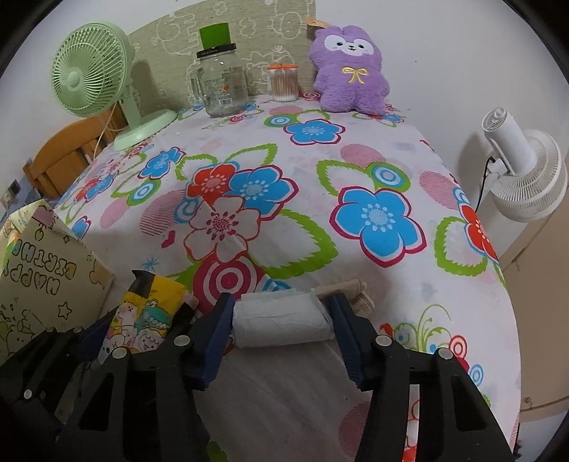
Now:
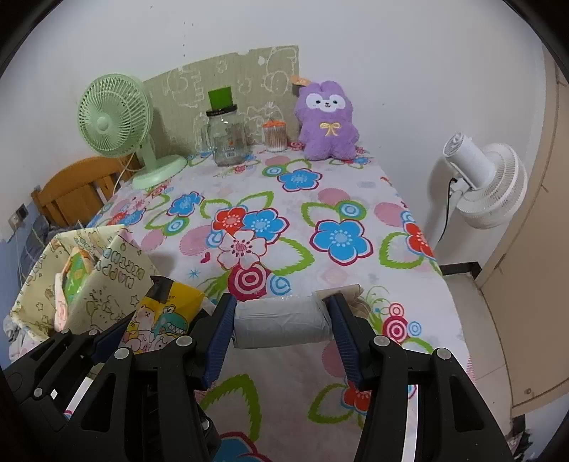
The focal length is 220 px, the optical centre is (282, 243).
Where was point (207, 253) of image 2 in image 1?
[172, 232]
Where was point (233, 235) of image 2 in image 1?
[212, 204]
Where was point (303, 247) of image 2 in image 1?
[320, 229]
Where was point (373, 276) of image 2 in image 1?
[429, 287]
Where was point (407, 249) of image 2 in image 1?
[468, 245]
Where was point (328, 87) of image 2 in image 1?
[352, 32]
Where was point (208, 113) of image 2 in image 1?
[199, 53]
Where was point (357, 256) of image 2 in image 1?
[405, 250]
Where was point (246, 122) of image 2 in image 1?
[249, 68]
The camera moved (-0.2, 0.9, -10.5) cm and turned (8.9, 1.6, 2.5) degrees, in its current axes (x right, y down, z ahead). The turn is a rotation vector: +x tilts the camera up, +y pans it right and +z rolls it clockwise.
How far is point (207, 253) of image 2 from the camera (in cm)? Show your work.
In image 1: (172, 232)
Lens distortion: too large to triangulate
Depth by eye: about 27.6 cm
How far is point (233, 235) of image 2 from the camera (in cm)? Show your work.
In image 1: (212, 204)
Lens distortion: small
Corrected for the turn = (212, 204) rotated by (-8.9, -1.6, -2.5) degrees = (205, 242)
Shift in x = 205 - 233 = -28 px
Pixels from centre = 205 - 282 = -77 px
Depth = (focal length * move right - pixels from centre * move ahead) / shift = (220 * (-0.2) - (-77) * (-10.5)) / (-28) = (-44 - 808.5) / (-28) = -852.5 / (-28) = 30.4 cm
